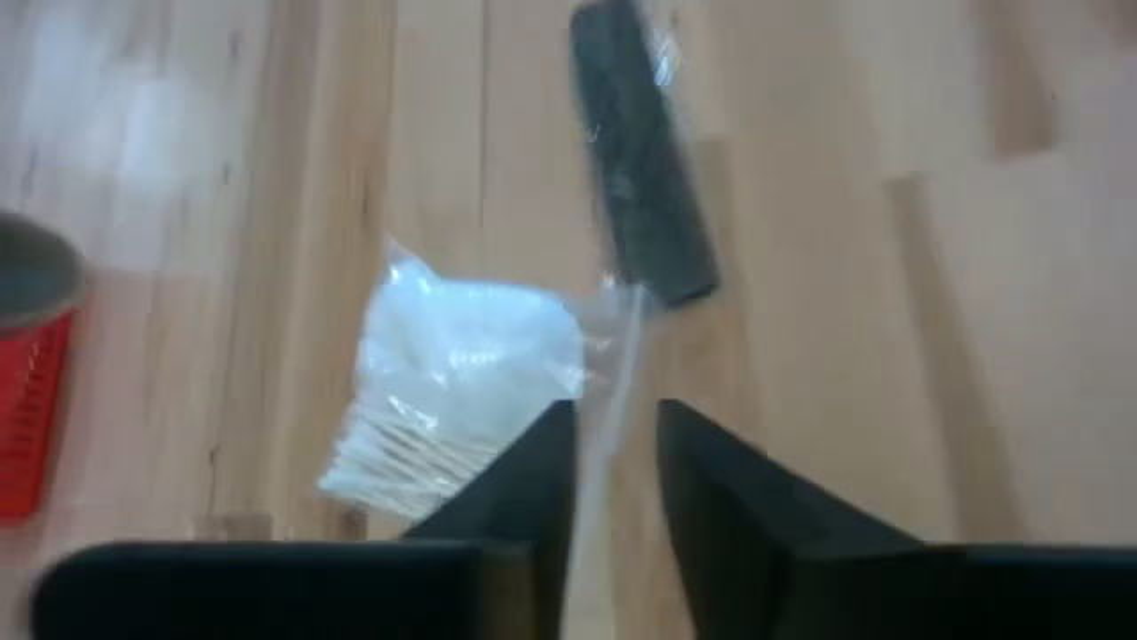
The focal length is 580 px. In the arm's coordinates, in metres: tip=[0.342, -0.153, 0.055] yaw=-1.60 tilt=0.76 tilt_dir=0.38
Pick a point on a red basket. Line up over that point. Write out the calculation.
Red basket: pixel (32, 349)
Spot straight below the gripper: (689, 460)
Gap right in the image ~ -0.298 m
Gap up in the image ~ 0.058 m
Image right, in the arm's axes = (cos(yaw), sin(yaw)) = (cos(-1.60), sin(-1.60)) = (-0.029, -1.000)
Image up, in the arm's axes = (-sin(yaw), cos(yaw)) = (1.000, -0.029)
Move = gap right * image right + gap up * image up = -0.298 * (-0.029, -1.000) + 0.058 * (1.000, -0.029) = (0.067, 0.296) m
Goal = tip + move = (0.342, -0.153) + (0.067, 0.296) = (0.409, 0.143) m
Length of the move = sqrt(0.067**2 + 0.296**2) = 0.303 m
Lined up before the move (within 0.02 m)? 0.303 >= 0.02, so no
